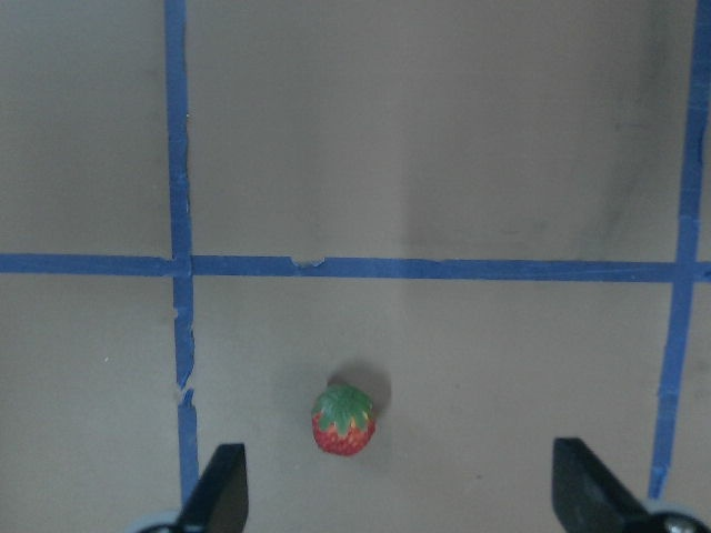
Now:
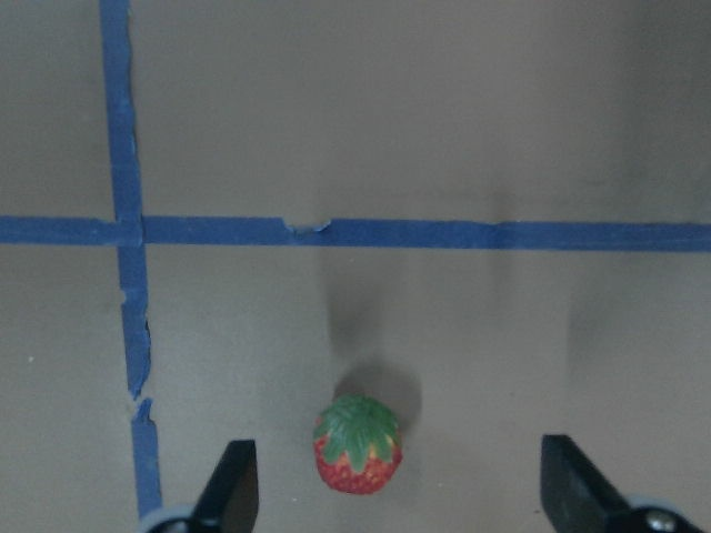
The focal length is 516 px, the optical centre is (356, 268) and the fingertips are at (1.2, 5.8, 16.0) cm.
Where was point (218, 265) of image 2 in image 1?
[244, 291]
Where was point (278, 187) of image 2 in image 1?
[288, 235]
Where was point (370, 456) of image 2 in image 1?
[351, 425]
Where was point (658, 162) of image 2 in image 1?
[554, 217]
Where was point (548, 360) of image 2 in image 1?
[482, 361]
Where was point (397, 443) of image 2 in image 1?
[371, 418]
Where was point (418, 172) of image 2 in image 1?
[385, 225]
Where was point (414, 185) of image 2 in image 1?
[383, 234]
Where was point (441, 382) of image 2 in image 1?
[405, 376]
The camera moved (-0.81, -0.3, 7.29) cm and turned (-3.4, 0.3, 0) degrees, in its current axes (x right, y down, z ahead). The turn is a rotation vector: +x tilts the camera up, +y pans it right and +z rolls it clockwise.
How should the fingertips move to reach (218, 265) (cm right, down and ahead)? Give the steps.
Same point in image 1: (244, 291)
Lens distortion: small
Corrected for the turn = (244, 291) rotated by (3.4, -0.3, 0) degrees = (241, 260)
Parallax in x = 241 - 218 = 23 px
Pixels from centre = 241 - 356 = -115 px
Depth = (focal length * move right - pixels from centre * move ahead) / parallax = (516 * (-0.81) - (-115) * 7.29) / 23 = (-417.96 - (-838.35)) / 23 = 420.39 / 23 = 18.3 cm
Right of the camera = (x - centre x) * depth / focal length = (218 - 356) * 18.3 / 516 = -4.9 cm
Down from the camera = (y - centre y) * depth / focal length = (265 - 268) * 18.3 / 516 = -0.1 cm
Offset = (right, down, depth) - fingertips = (-4.9, -0.1, 18.3) - (1.2, 5.8, 16.0) = (-6.1, -5.9, 2.3) cm
Between the fingers? no
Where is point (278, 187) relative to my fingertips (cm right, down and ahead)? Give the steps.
Same point in image 1: (288, 235)
Lens distortion: small
Corrected for the turn = (288, 235) rotated by (3.4, -0.3, 0) degrees = (285, 204)
Parallax in y = 204 - 187 = 17 px
Pixels from centre = 204 - 268 = -64 px
Depth = (focal length * move down - pixels from centre * move ahead) / parallax = (516 * (-0.3) - (-64) * 7.29) / 17 = (-154.8 - (-466.56)) / 17 = 311.76 / 17 = 18.3 cm
Right of the camera = (x - centre x) * depth / focal length = (278 - 356) * 18.3 / 516 = -2.8 cm
Down from the camera = (y - centre y) * depth / focal length = (187 - 268) * 18.3 / 516 = -2.9 cm
Offset = (right, down, depth) - fingertips = (-2.8, -2.9, 18.3) - (1.2, 5.8, 16.0) = (-4.0, -8.7, 2.3) cm
Between the fingers? no
